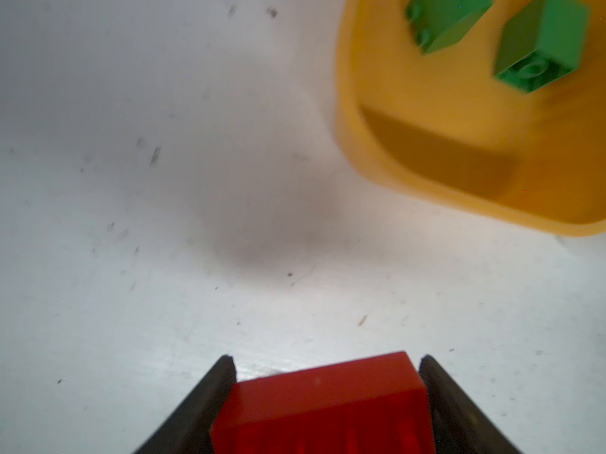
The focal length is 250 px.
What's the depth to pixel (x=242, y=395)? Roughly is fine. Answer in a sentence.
Pixel (x=242, y=395) appears at a camera distance of 77 mm.
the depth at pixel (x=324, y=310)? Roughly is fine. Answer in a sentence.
In camera coordinates, pixel (x=324, y=310) has a depth of 165 mm.
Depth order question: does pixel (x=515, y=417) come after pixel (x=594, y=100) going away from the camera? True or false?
True
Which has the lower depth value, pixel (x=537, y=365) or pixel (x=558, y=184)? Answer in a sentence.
Looking at pixel (x=537, y=365) and pixel (x=558, y=184), what sits nearer the lens is pixel (x=558, y=184).
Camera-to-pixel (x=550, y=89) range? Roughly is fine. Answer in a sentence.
The distance from the camera to pixel (x=550, y=89) is 161 mm.
